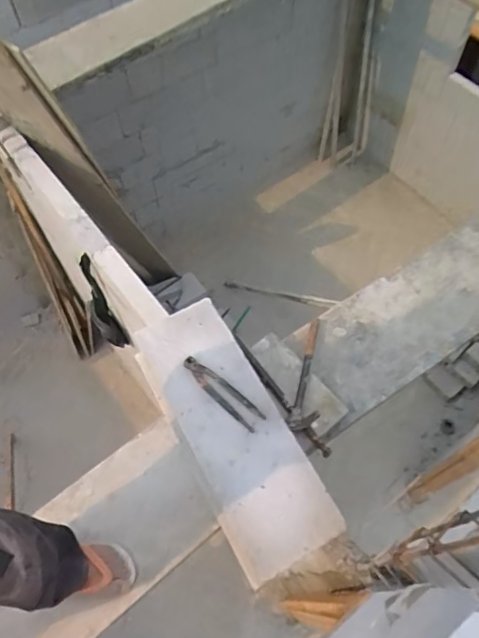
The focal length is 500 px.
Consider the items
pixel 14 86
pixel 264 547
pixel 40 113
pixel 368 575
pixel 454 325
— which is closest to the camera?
pixel 264 547

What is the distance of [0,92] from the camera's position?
1.842m

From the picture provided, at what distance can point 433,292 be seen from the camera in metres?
1.629

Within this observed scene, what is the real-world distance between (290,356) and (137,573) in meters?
0.661

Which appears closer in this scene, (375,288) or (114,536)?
(114,536)

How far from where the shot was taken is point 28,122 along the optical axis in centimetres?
201.9

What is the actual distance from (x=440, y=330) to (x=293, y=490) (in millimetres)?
759

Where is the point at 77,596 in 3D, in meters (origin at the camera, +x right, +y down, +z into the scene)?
(-0.353, 0.603, 1.097)

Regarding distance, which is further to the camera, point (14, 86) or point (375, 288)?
point (14, 86)

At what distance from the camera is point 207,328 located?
1.190 m

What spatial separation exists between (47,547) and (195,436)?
0.349m

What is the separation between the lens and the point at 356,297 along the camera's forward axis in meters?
1.556

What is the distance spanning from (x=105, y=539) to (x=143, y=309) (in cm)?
75.3

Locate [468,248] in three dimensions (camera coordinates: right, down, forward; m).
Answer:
(0.741, -0.228, 1.618)

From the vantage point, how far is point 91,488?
124.4 cm

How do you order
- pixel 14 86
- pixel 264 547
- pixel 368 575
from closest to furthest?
pixel 264 547, pixel 368 575, pixel 14 86

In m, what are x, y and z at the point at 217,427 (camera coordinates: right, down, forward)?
(-0.047, 0.237, 1.099)

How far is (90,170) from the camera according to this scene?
2353mm

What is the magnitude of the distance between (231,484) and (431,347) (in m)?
0.770

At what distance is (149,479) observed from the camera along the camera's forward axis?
4.147ft

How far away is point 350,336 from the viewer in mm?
1514

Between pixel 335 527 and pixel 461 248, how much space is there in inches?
41.26
